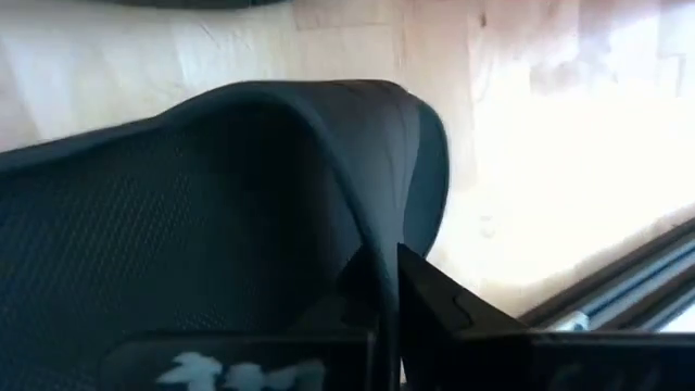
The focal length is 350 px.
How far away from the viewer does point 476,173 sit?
210 millimetres

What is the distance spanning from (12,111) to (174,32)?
0.058m

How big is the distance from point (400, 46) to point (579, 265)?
23.2 cm

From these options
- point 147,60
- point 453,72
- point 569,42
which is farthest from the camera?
point 569,42

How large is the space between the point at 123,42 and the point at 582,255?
325 mm

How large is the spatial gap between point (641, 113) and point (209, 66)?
0.327 meters

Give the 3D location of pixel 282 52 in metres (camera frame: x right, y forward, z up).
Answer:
(-0.028, 0.147, 0.061)

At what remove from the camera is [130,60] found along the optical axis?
125mm

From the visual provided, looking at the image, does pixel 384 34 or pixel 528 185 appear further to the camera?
pixel 528 185

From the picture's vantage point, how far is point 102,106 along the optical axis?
0.124 meters

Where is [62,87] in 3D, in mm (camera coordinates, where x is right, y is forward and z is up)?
(-97, 118, 37)

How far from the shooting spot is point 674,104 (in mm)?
305

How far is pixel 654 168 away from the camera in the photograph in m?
0.308

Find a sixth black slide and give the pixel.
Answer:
(217,217)

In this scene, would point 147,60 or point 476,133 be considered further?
point 476,133

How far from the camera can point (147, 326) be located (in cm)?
12.0

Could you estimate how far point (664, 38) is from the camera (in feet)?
0.913

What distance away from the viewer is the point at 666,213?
33.3 centimetres
